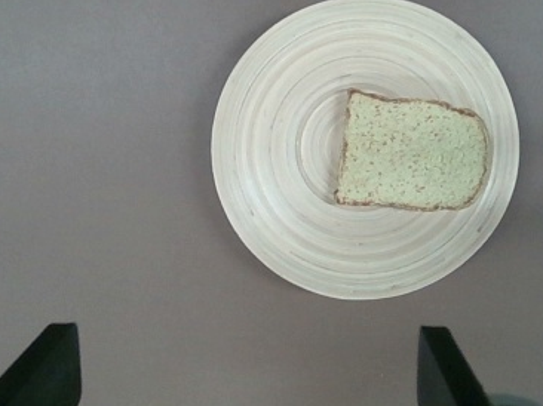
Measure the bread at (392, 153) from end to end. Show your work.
Physical size ≈ 14.3 cm
Endpoints: (342, 146), (486, 166)
Size in the image = √((486 − 342)² + (166 − 146)²) = 145 px
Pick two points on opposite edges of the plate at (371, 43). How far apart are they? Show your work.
Physical size ≈ 30.5 cm
Endpoints: (212, 147), (518, 147)
Size in the image = 518 − 212 = 306 px
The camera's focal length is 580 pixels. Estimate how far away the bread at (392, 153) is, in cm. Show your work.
Depth = focal length × physical size ÷ size in the image = 580 × 14.3 ÷ 145 = 57.2 cm
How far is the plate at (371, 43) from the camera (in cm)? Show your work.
Depth = focal length × physical size ÷ size in the image = 580 × 30.5 ÷ 306 = 57.8 cm
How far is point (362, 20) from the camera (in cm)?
57.0
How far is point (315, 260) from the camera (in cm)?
59.5
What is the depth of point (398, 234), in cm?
59.7
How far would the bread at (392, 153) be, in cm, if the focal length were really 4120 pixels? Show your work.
Depth = focal length × physical size ÷ size in the image = 4120 × 14.3 ÷ 145 = 406.3 cm
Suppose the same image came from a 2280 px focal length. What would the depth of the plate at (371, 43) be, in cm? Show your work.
Depth = focal length × physical size ÷ size in the image = 2280 × 30.5 ÷ 306 = 227.3 cm
